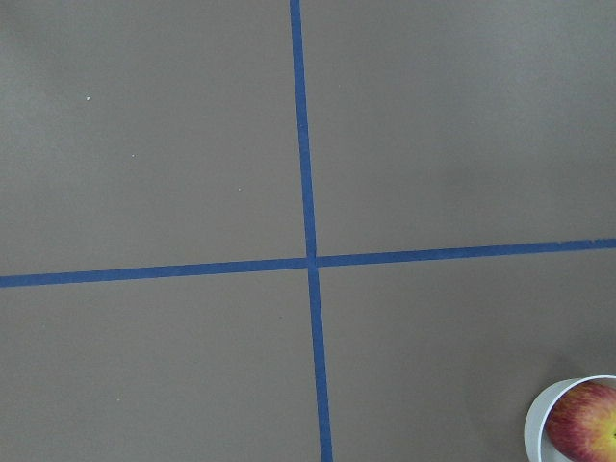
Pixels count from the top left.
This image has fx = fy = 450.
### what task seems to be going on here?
it's not clear from this one view, but it could be moving the fruit into or out of its container.

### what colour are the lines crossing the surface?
the lines are blue.

### what is distance of the bowl at (534, 424) to the camera
I need it in mm. Digits only.
384

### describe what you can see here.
a plain grey-brown surface is split into four sections by two crossing strips. in the bottom right corner there's a round white container, partly cut off, with what looks like a red and yellow apple in it. the rest of the surface is empty.

### Find the distance between pixel (246, 33) and the camera. I need it in mm. Digits only.
438

### Which of the apple at (588, 428) and pixel (313, 24) is at the front, depth-wise?
apple at (588, 428)

